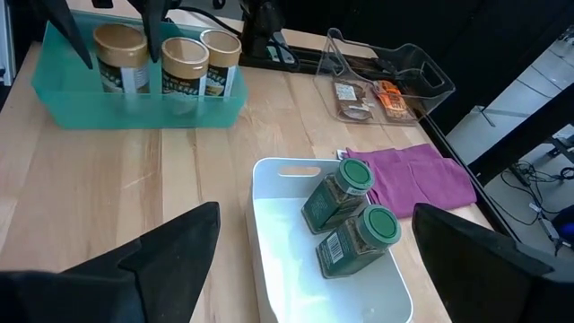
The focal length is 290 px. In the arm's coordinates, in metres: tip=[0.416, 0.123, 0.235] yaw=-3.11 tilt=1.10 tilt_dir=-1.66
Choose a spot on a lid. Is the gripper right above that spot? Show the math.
Lid: at (353, 175)
Spot straight below the gripper: below the picture
Gap right in the picture ≈ 0.097 m
Gap up in the picture ≈ 0.147 m
Picture right, in the arm's axes = (cos(yaw), sin(yaw)) = (cos(-3.11), sin(-3.11)) = (-1.000, -0.032)
Picture up, in the arm's axes = (-sin(yaw), cos(yaw)) = (0.032, -1.000)
Move = gap right × picture right + gap up × picture up = 0.097 × (-1.000, -0.032) + 0.147 × (0.032, -1.000) = (-0.092, -0.150) m
Target = tip + move = (0.416, 0.123) + (-0.092, -0.150) = (0.324, -0.027) m
Distance to move = √((-0.092)² + (-0.150)²) = 0.176 m
Lined up (within 0.02 m)? 0.176 ≥ 0.02, so no
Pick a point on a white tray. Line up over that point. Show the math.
White tray: at (365, 297)
Spot straight below the gripper: below the picture
Gap right in the picture ≈ 0.139 m
Gap up in the picture ≈ 0.051 m
Picture right, in the arm's axes = (cos(yaw), sin(yaw)) = (cos(-3.11), sin(-3.11)) = (-1.000, -0.032)
Picture up, in the arm's axes = (-sin(yaw), cos(yaw)) = (0.032, -1.000)
Move = gap right × picture right + gap up × picture up = 0.139 × (-1.000, -0.032) + 0.051 × (0.032, -1.000) = (-0.137, -0.055) m
Target = tip + move = (0.416, 0.123) + (-0.137, -0.055) = (0.279, 0.068) m
Distance to move = √((-0.137)² + (-0.055)²) = 0.148 m
Lined up before moving (within 0.02 m)? 0.148 ≥ 0.02, so no
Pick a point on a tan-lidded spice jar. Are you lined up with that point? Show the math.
Tan-lidded spice jar: at (122, 54)
Spot straight below the gripper: below the picture
Gap right in the picture ≈ -0.184 m
Gap up in the picture ≈ 0.264 m
Picture right, in the arm's axes = (cos(yaw), sin(yaw)) = (cos(-3.11), sin(-3.11)) = (-1.000, -0.032)
Picture up, in the arm's axes = (-sin(yaw), cos(yaw)) = (0.032, -1.000)
Move = gap right × picture right + gap up × picture up = -0.184 × (-1.000, -0.032) + 0.264 × (0.032, -1.000) = (0.192, -0.258) m
Target = tip + move = (0.416, 0.123) + (0.192, -0.258) = (0.608, -0.135) m
Distance to move = √(0.192² + (-0.258)²) = 0.322 m
Lined up (within 0.02 m)? 0.322 ≥ 0.02, so no
